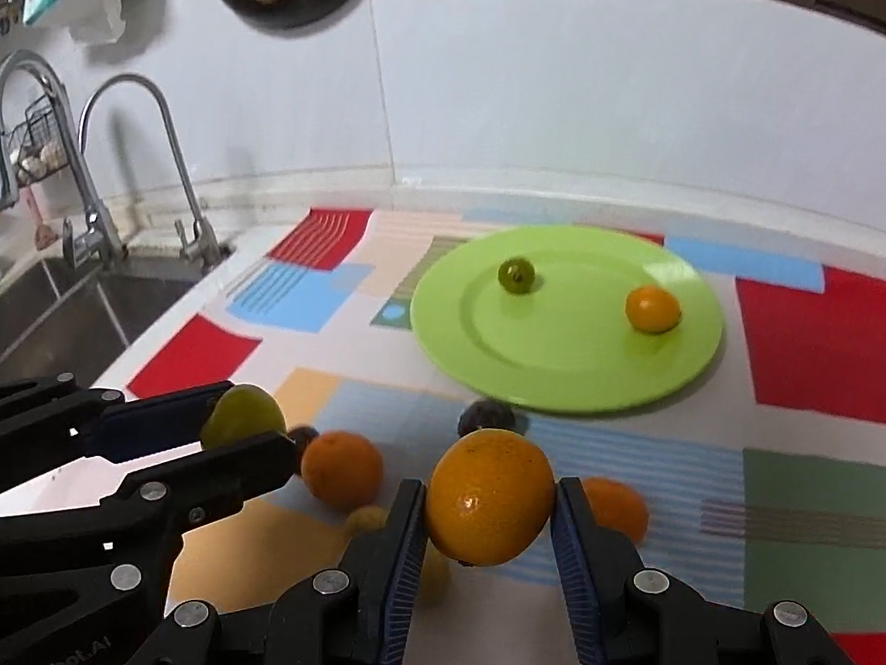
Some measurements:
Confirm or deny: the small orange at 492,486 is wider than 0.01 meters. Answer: Yes
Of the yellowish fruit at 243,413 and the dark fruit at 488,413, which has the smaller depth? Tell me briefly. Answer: The yellowish fruit is closer to the camera.
